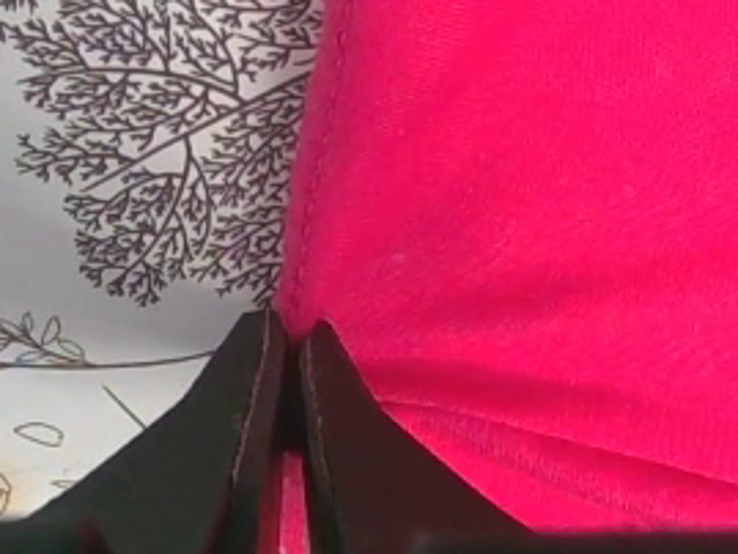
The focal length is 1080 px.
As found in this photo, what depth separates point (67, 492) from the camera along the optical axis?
0.086 meters

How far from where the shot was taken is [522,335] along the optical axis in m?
0.150

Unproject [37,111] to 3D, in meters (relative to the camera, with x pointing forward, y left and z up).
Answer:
(0.130, 0.041, 0.021)

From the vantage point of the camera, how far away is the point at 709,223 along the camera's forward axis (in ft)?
0.474

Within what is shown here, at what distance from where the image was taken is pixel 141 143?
13.4 centimetres

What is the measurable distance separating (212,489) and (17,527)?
0.053 metres

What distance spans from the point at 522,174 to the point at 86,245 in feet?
0.189

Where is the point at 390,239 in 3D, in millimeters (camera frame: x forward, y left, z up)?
(140, -3, 5)

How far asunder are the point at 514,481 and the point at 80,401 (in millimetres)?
66

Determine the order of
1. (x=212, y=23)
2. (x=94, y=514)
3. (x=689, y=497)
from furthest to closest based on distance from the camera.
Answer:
(x=689, y=497), (x=212, y=23), (x=94, y=514)

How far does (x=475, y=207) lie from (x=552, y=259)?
1.3 cm

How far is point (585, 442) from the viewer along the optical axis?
0.163 metres

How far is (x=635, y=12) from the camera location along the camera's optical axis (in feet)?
0.419

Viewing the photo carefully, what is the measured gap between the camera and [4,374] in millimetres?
152

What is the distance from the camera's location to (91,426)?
159 mm

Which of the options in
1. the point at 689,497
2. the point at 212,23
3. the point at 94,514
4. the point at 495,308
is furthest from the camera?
the point at 689,497

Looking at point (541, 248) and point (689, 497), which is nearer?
point (541, 248)

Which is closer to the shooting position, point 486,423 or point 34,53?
point 34,53

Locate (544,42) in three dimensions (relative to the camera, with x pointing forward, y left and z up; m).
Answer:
(0.129, -0.021, 0.028)

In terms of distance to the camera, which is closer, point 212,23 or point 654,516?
point 212,23

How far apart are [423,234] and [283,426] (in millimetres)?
45

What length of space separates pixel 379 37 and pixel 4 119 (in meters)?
0.048

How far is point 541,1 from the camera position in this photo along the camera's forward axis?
0.412 feet
